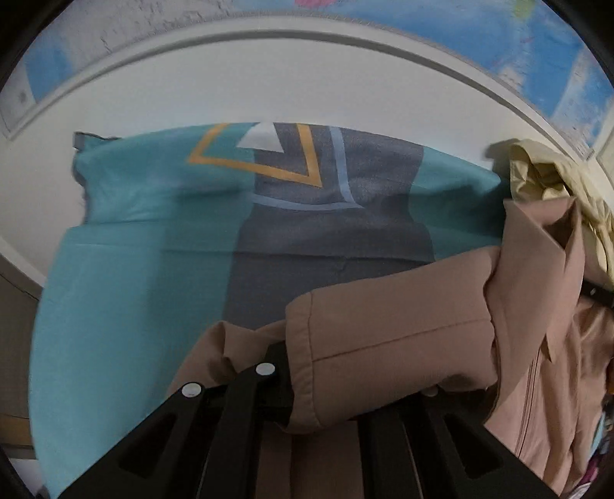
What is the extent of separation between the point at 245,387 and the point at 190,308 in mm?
105

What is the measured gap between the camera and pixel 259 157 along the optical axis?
0.213 metres

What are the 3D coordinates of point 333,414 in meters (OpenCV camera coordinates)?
(0.008, 0.050, 0.060)

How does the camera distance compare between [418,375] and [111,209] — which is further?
[111,209]

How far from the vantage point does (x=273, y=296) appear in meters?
0.164

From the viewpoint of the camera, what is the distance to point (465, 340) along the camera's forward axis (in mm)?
64

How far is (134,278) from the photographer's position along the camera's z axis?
0.522ft

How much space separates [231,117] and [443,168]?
221 millimetres

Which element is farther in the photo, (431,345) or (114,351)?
(114,351)

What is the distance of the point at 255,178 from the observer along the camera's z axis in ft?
0.743

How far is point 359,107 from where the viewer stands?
184 millimetres

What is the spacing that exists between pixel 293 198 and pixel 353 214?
6.2 centimetres

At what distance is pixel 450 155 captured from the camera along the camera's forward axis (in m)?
0.213

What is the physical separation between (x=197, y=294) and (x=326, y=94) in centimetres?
19.4

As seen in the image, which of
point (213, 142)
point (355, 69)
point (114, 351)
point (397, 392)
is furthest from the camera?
point (213, 142)

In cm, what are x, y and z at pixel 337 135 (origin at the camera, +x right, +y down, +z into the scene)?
(2.8, -10.7, 20.2)

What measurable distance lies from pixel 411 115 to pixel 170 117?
23.3 cm

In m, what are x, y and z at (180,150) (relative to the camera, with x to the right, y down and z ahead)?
(-0.127, -0.101, 0.200)

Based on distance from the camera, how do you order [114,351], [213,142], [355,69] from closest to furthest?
1. [114,351]
2. [355,69]
3. [213,142]

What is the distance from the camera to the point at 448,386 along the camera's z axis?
6.3 centimetres

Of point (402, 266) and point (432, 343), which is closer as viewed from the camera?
point (432, 343)

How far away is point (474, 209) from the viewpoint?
0.237 metres

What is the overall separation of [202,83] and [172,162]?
0.291 ft
